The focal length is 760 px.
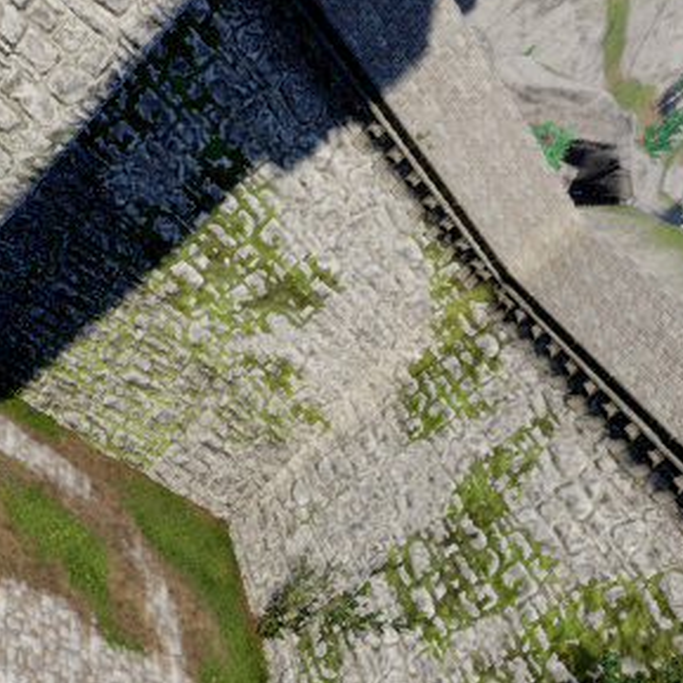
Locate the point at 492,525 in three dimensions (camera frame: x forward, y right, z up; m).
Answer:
(21.90, 4.25, -5.34)

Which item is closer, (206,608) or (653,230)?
(206,608)

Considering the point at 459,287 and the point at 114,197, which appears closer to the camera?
the point at 114,197

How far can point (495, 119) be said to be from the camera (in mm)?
23634

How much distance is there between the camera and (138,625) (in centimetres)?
1897

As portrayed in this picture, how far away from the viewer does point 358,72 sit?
21.6 m

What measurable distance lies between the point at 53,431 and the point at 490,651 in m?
14.1

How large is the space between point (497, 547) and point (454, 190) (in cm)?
1048

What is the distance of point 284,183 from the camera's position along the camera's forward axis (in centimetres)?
2290

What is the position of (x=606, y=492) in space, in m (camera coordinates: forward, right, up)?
(20.68, 6.79, -4.09)

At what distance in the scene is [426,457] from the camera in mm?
24790

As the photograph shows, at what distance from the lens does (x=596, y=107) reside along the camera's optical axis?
2545 inches

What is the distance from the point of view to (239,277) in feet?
78.5

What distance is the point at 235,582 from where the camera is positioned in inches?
994

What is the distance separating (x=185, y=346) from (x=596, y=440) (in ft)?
40.4

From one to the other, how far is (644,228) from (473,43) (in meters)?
49.7

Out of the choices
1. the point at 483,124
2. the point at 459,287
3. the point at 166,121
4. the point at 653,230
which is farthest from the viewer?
the point at 653,230

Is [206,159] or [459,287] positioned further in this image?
[459,287]

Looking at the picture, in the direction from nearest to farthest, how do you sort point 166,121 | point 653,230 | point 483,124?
1. point 166,121
2. point 483,124
3. point 653,230

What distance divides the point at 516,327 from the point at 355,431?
6248mm

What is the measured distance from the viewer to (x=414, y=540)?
23.1 meters

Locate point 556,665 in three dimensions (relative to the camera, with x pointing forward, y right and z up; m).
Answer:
(18.49, 5.29, -8.01)

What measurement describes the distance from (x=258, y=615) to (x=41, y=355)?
1132 centimetres
